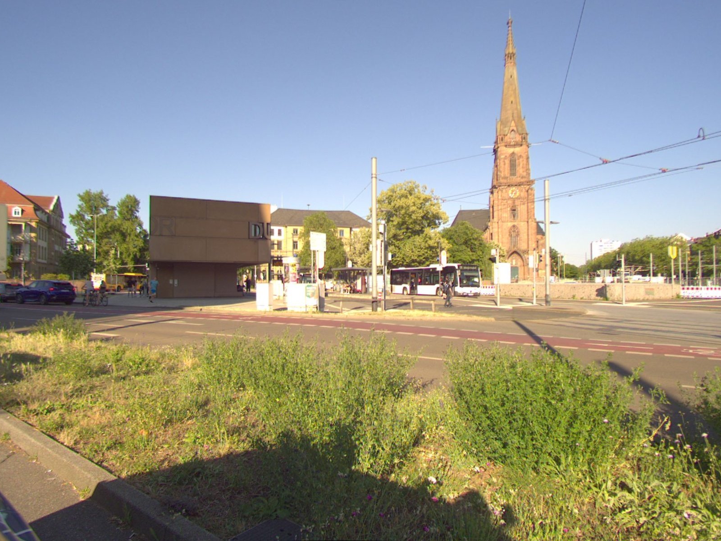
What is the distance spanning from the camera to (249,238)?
1403 inches

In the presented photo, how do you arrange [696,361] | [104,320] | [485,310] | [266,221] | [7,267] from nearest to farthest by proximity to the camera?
[696,361] → [7,267] → [104,320] → [485,310] → [266,221]

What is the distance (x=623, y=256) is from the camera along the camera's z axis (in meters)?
32.8

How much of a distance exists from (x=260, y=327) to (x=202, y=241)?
22.0 meters

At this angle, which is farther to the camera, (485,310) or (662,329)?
(485,310)

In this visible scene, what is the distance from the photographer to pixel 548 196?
26.4 meters

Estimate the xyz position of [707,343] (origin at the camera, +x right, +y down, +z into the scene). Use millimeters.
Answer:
(8455, 1731, 11326)

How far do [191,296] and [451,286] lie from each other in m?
21.1

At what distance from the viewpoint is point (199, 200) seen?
112ft

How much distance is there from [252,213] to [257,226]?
1108 mm

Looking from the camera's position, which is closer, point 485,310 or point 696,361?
point 696,361

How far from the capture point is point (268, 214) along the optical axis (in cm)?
3634

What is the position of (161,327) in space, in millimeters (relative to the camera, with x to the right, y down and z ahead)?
(-6836, 1869, 15118)

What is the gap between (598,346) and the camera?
34.3 feet

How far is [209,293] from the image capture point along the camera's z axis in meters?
37.5

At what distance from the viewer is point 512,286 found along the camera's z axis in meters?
46.2

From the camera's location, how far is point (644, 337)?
1262 cm

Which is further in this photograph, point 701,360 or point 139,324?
point 139,324

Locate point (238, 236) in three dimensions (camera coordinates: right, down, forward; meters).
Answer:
(-9.73, -2.62, 35.21)

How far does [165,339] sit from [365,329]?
5710mm

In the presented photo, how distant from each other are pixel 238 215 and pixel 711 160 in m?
29.2

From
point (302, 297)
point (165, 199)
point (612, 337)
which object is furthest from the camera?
point (165, 199)

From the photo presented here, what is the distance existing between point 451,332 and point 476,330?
37.6 inches
